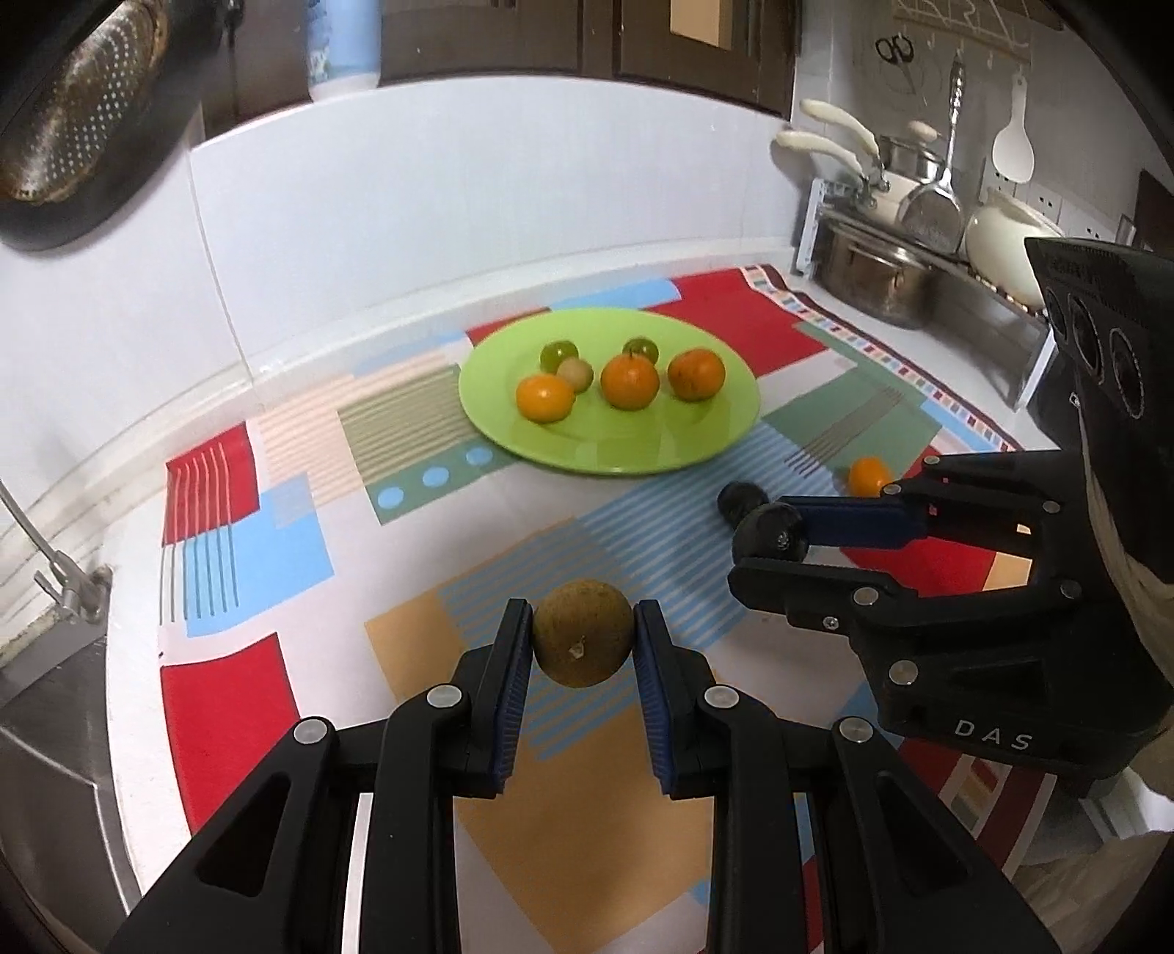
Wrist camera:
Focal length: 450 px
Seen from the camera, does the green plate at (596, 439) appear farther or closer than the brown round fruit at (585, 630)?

farther

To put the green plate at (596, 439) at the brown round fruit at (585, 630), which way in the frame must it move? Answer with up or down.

down

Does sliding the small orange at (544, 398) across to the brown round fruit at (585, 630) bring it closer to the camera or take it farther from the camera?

closer

